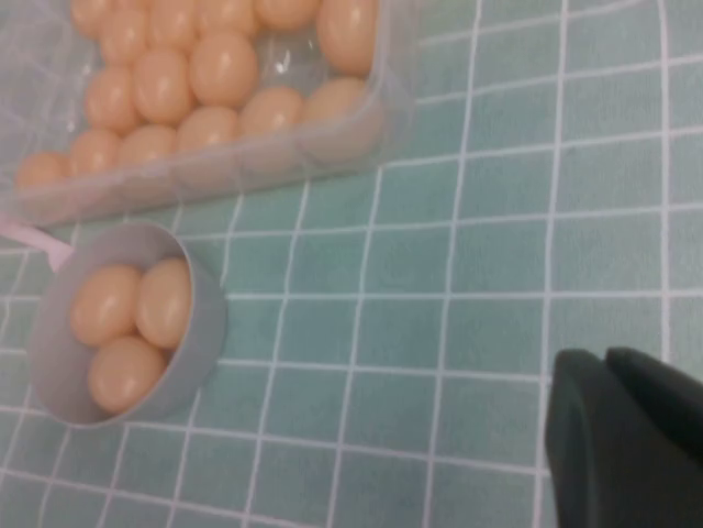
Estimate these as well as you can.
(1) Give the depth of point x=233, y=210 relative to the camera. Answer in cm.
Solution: 42.3cm.
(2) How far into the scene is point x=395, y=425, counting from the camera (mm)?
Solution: 321mm.
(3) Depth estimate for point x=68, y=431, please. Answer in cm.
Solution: 43.1cm.
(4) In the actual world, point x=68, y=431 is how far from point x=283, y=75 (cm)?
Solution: 27.2cm.
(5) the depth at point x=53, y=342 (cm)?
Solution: 39.8cm.
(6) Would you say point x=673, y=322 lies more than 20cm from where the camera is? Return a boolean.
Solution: True
